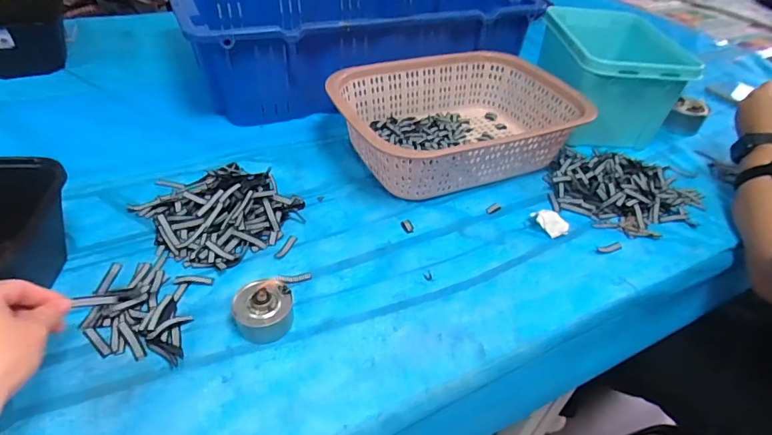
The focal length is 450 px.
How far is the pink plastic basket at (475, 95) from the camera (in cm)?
69.4
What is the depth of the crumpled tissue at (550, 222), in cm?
58.3
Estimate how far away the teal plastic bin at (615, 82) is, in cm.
75.0
